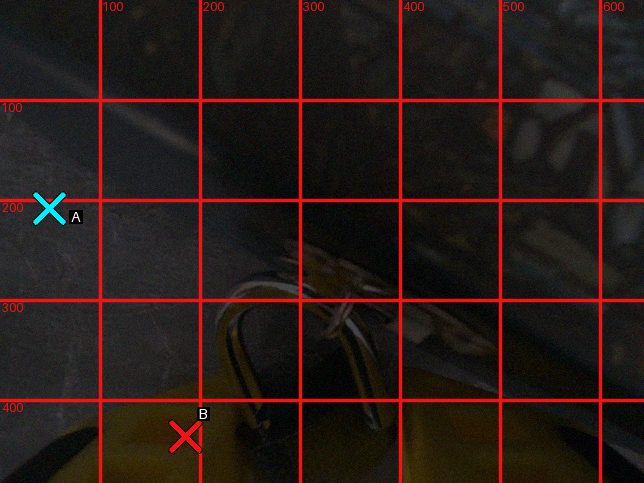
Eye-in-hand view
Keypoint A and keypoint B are 6 cm apart.
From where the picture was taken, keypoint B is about 7 cm away.
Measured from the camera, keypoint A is 9 cm away.
